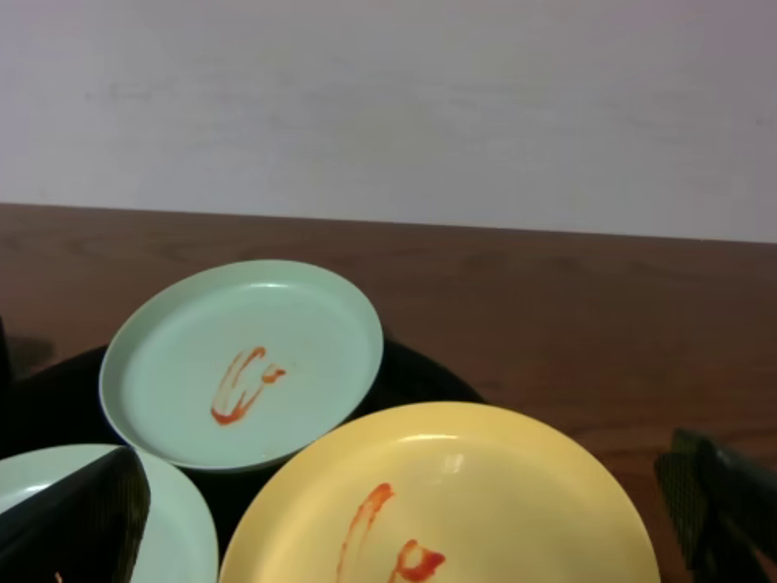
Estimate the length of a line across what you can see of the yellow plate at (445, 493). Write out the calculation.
True size ≈ 17.9 cm
Opposite edges: (261, 493), (624, 493)
Size in pixels = 624 - 261 = 363 px
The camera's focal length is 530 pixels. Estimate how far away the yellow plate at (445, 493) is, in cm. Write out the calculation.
Distance = focal length · true size / size in pixels = 530 · 17.9 / 363 = 26.1 cm
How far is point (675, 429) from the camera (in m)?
0.335
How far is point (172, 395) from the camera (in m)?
0.339
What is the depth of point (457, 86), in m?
0.535
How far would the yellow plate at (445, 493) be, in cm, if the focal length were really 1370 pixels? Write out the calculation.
Distance = focal length · true size / size in pixels = 1370 · 17.9 / 363 = 67.6 cm
